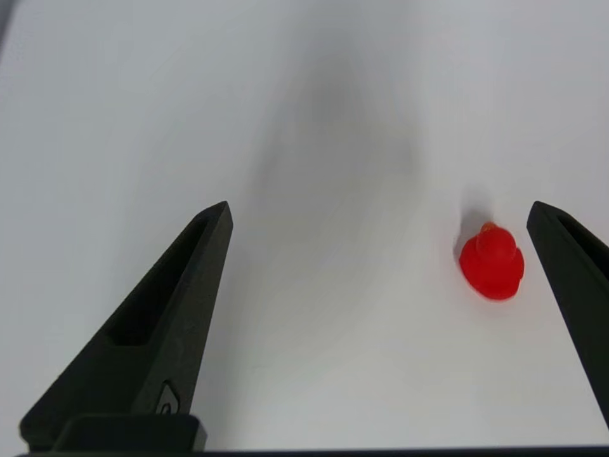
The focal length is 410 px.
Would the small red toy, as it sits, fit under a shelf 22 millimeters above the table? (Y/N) N
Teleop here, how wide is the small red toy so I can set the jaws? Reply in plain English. My estimate is 47 millimeters.
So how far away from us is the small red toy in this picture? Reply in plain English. 282 millimeters or so.
